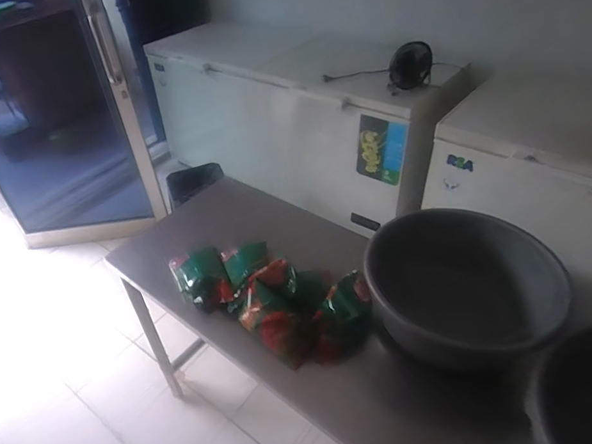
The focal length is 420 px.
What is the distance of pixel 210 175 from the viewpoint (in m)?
1.994

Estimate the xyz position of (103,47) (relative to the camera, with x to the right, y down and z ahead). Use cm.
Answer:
(-82.0, -74.2, 172.7)

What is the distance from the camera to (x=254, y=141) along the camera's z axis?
2.649 metres

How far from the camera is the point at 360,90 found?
6.090 feet

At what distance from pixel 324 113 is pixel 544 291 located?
1.341 m

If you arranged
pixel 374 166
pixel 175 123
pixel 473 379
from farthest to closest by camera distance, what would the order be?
1. pixel 175 123
2. pixel 374 166
3. pixel 473 379

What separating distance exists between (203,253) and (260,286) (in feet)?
0.717

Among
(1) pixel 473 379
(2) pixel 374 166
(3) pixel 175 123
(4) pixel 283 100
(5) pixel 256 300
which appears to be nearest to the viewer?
(1) pixel 473 379

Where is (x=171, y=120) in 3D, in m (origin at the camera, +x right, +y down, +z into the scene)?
(-0.840, -0.685, 2.773)

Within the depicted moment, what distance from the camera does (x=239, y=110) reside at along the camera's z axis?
2.537 meters

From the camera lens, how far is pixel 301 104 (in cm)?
214.0

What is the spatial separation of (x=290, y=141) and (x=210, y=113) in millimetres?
598

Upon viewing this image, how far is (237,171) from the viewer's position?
111.54 inches

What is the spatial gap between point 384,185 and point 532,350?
1.336m

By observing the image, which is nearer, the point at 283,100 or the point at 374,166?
the point at 374,166

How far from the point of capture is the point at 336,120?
196.4 centimetres

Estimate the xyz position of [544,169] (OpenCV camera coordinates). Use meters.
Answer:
(0.776, -0.166, 1.365)

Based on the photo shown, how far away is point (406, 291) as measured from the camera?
1.014 metres

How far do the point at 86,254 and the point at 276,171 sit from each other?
1286mm

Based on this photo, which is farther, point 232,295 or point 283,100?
point 283,100

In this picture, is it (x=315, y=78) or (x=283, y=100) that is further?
(x=283, y=100)

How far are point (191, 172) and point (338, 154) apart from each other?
735 mm

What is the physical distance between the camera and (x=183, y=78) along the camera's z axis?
250.4 centimetres
